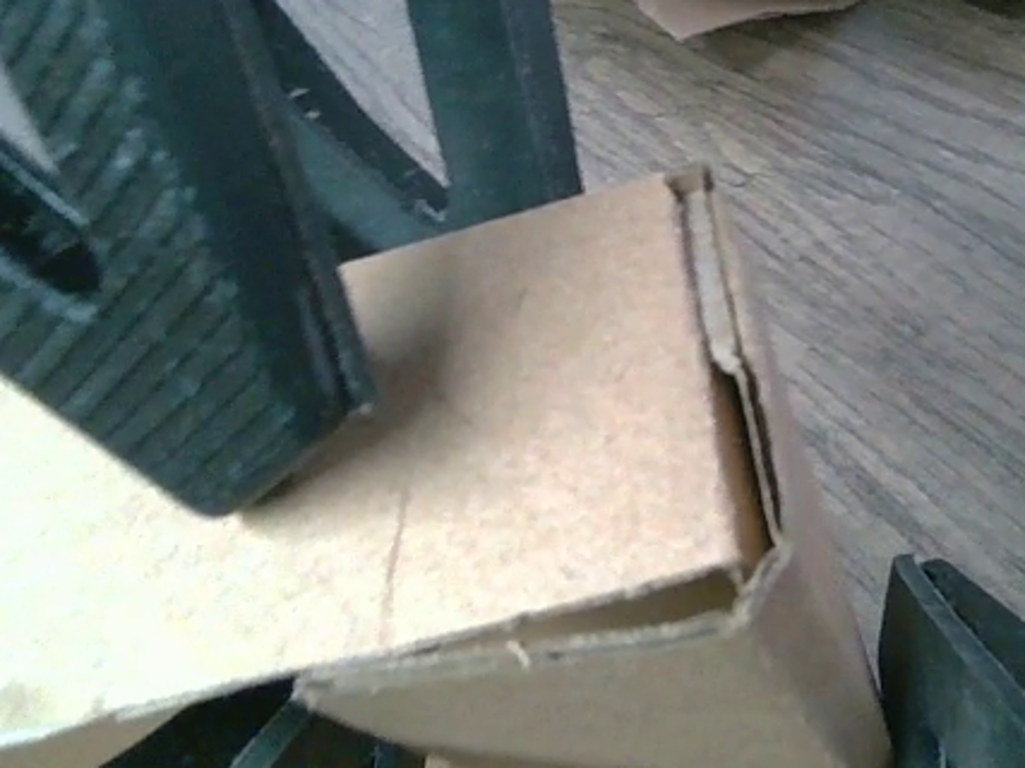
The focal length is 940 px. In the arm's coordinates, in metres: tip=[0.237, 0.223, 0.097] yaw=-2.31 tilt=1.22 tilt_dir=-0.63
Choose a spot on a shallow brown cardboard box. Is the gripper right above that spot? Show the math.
Shallow brown cardboard box: at (567, 546)
Where the gripper would land: (656, 613)
Offset right in the image ≈ 0.008 m, after correcting for the viewing angle (in raw pixels, the point is left of the landing spot)
Offset up in the image ≈ -0.015 m, after correcting for the viewing angle (in raw pixels, the point is above the landing spot)
Image right, in the arm's axes = (cos(yaw), sin(yaw)) = (cos(-2.31), sin(-2.31)) = (-0.674, -0.739)
Image up, in the arm's axes = (-sin(yaw), cos(yaw)) = (0.739, -0.674)
Move = offset right × image right + offset up × image up = 0.008 × (-0.674, -0.739) + (-0.015) × (0.739, -0.674) = (-0.016, 0.004) m
New position = tip + move = (0.237, 0.223) + (-0.016, 0.004) = (0.221, 0.227) m
Distance to move = √((-0.016)² + 0.004²) = 0.016 m
Lined up (within 0.02 m)? 0.016 < 0.02, so yes
